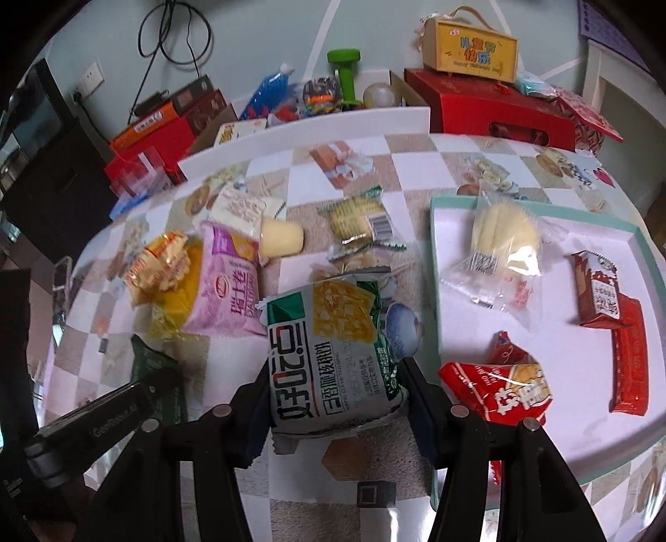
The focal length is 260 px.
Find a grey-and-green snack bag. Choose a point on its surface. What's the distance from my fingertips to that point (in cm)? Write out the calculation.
Where the fingertips would meet: at (339, 364), depth: about 12.9 cm
Grey-and-green snack bag: at (329, 346), depth: about 9.9 cm
Ahead = object depth - fingertip depth = 9.9 - 12.9 = -3.0 cm
Right of the fingertips: about -0.4 cm
Down from the fingertips: about -1.6 cm
Straight-line distance = sqrt(ahead^2 + right^2 + down^2) = sqrt((-3.0)^2 + (-0.4)^2 + (-1.6)^2) = 3.4 cm
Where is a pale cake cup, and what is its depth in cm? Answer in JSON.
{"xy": [279, 238], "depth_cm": 20.4}
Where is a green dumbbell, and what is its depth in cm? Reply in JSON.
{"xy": [346, 75], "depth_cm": 41.7}
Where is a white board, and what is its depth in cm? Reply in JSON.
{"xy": [300, 138], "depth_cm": 31.7}
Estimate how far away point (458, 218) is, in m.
0.208
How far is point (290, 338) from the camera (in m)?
0.104
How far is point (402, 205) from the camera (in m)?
0.236
